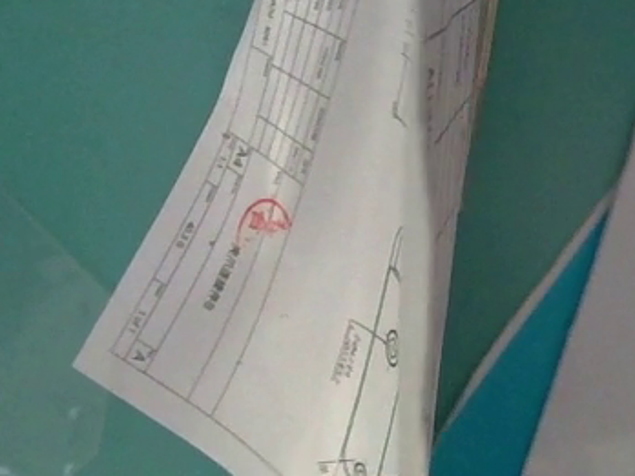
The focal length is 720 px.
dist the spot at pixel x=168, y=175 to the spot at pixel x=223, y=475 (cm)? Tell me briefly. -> Straight line: 9 centimetres.
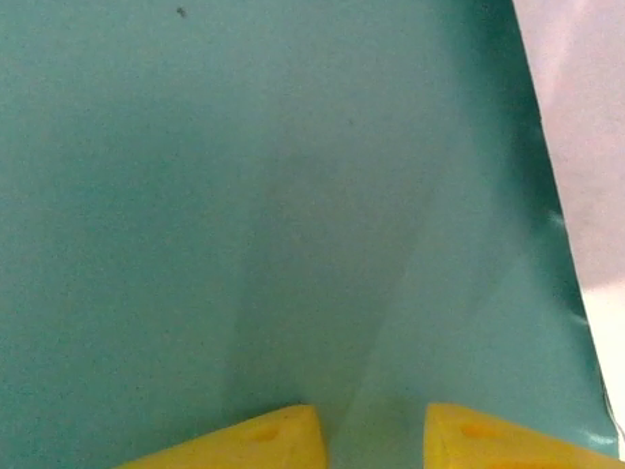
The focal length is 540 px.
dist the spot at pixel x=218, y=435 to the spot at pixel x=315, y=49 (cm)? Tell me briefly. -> Straight line: 6 centimetres.
